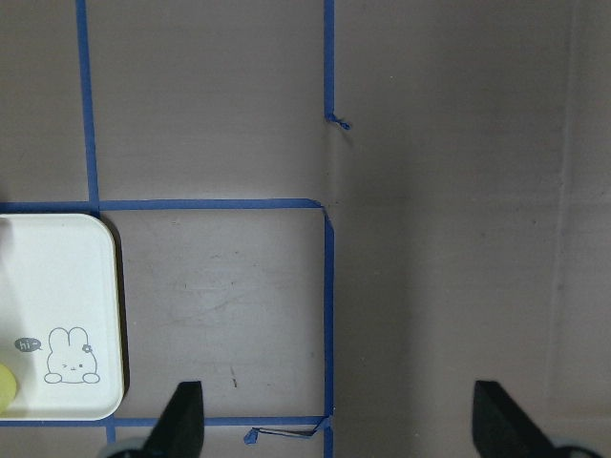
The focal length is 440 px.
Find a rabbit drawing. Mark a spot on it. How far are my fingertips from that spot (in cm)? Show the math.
Where the fingertips would meet: at (342, 389), depth ≈ 16.0 cm
Rabbit drawing: at (72, 363), depth ≈ 47.7 cm
Forward = object depth - fingertip depth = 47.7 - 16.0 = 31.7 cm
Right of the fingertips ≈ -26.7 cm
Down from the fingertips ≈ 8.5 cm
Distance = √(forward² + right² + down²) = √(31.7² + (-26.7)² + 8.5²) = 42.3 cm
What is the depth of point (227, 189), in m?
0.454
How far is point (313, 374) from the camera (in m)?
0.481
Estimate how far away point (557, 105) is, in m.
0.444
